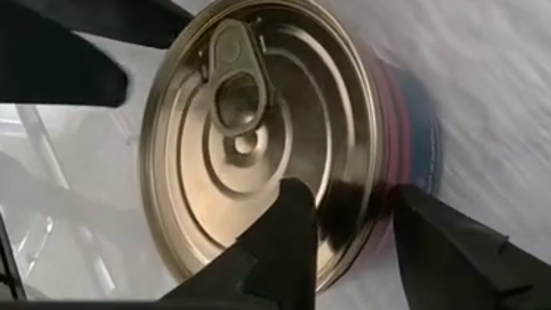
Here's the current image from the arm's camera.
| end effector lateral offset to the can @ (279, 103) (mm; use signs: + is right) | -19 |
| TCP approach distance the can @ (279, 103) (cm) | 2.2 |
